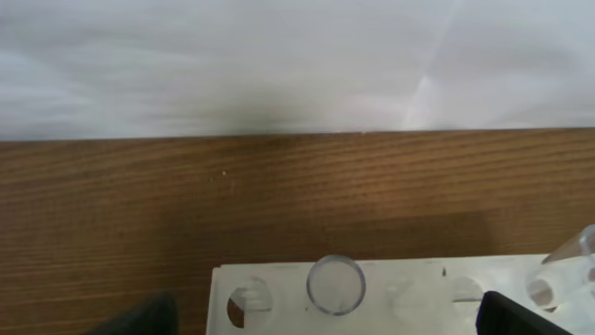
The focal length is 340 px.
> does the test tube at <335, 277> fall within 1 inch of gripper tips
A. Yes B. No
B
